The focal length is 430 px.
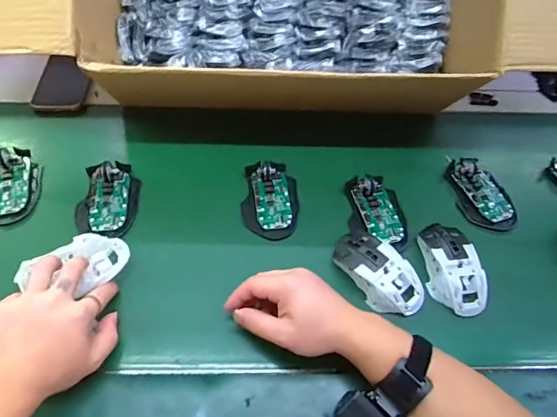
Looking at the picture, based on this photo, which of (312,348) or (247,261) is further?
(247,261)

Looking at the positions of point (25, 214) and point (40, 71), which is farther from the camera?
point (40, 71)

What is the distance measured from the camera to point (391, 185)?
0.593 m

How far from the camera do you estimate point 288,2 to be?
632mm

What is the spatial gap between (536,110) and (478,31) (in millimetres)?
260

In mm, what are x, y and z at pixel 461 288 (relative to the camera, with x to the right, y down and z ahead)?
(208, 91, 494)

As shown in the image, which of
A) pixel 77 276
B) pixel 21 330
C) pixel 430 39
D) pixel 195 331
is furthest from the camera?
pixel 430 39

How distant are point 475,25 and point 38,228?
2.225 feet

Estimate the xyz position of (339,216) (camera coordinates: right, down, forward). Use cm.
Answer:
(7.9, 1.1, 56.7)

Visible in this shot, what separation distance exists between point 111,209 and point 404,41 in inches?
18.79

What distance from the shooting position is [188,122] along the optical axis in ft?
2.359

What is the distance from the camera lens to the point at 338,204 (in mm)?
577

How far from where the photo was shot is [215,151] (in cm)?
63.4

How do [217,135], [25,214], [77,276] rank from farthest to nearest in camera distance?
[217,135], [25,214], [77,276]

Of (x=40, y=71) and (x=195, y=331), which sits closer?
(x=195, y=331)

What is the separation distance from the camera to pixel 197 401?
1.436 feet

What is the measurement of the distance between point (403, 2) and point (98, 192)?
50.6cm

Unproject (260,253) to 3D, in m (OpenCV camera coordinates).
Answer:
(-0.022, 0.055, 0.538)

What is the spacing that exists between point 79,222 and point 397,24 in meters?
0.526

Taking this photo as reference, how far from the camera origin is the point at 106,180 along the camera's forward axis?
56.7 centimetres

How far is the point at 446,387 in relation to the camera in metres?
0.392

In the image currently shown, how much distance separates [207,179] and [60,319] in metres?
0.266

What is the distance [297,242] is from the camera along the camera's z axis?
1.783 ft
